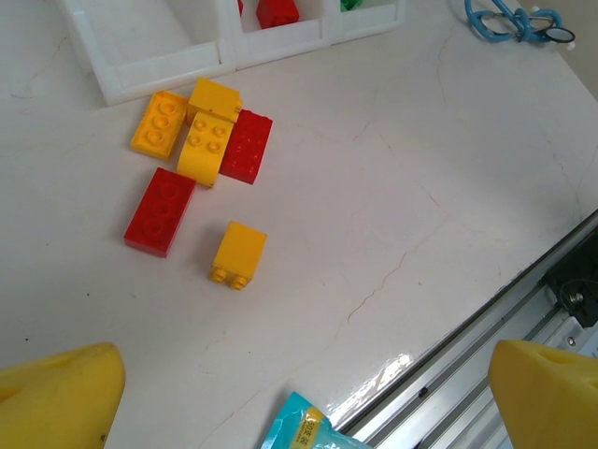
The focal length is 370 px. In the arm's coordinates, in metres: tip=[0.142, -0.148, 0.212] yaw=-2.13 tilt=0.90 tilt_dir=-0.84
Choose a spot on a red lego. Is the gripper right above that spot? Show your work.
Red lego: at (150, 233)
Going straight down, the gripper lands at: (214, 375)
Gap right in the picture ≈ -0.058 m
Gap up in the picture ≈ 0.096 m
Picture right, in the arm's axes = (cos(yaw), sin(yaw)) = (cos(-2.13), sin(-2.13)) = (-0.531, -0.848)
Picture up, in the arm's axes = (-sin(yaw), cos(yaw)) = (0.848, -0.531)
Move = gap right × picture right + gap up × picture up = -0.058 × (-0.531, -0.848) + 0.096 × (0.848, -0.531) = (0.112, -0.002) m
Goal = tip + move = (0.142, -0.148) + (0.112, -0.002) = (0.254, -0.150) m
Length of the move = √(0.112² + (-0.002)²) = 0.112 m
Lined up (within 0.02 m)? 0.112 ≥ 0.02, so no
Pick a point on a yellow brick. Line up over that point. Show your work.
Yellow brick: at (241, 247)
Going straight down, the gripper lands at: (214, 375)
Gap right in the picture ≈ 0.009 m
Gap up in the picture ≈ 0.089 m
Picture right, in the arm's axes = (cos(yaw), sin(yaw)) = (cos(-2.13), sin(-2.13)) = (-0.531, -0.848)
Picture up, in the arm's axes = (-sin(yaw), cos(yaw)) = (0.848, -0.531)
Move = gap right × picture right + gap up × picture up = 0.009 × (-0.531, -0.848) + 0.089 × (0.848, -0.531) = (0.071, -0.055) m
Goal = tip + move = (0.142, -0.148) + (0.071, -0.055) = (0.213, -0.203) m
Length of the move = √(0.071² + (-0.055)²) = 0.090 m
Lined up to begin with (within 0.02 m)? 0.090 ≥ 0.02, so no
